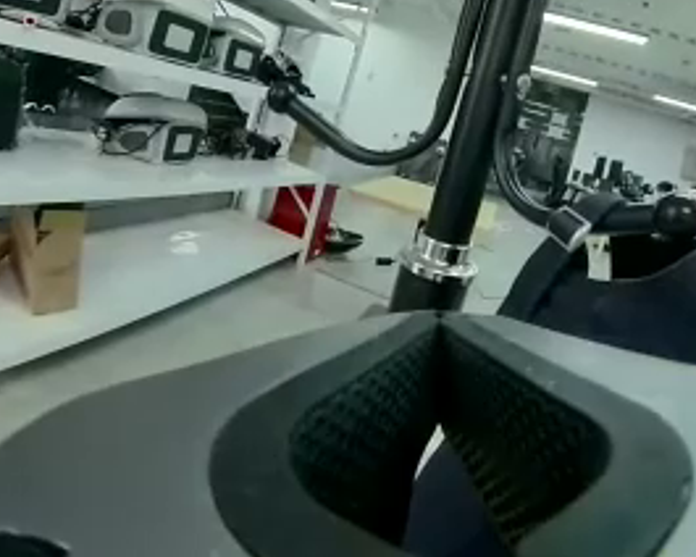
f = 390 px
the pole at x=500, y=64/the cap at x=671, y=295 closer to camera - The cap
the point at x=639, y=103/the point at x=390, y=256 closer to camera - The point at x=390, y=256
the point at x=615, y=122/the point at x=629, y=14 closer to camera - The point at x=629, y=14
the point at x=350, y=245/the point at x=689, y=306 closer to camera - The point at x=689, y=306
the point at x=337, y=229 camera depth - 2.83 m
3D distance between the pole at x=500, y=64 and the cap at x=671, y=295 - 0.15 m
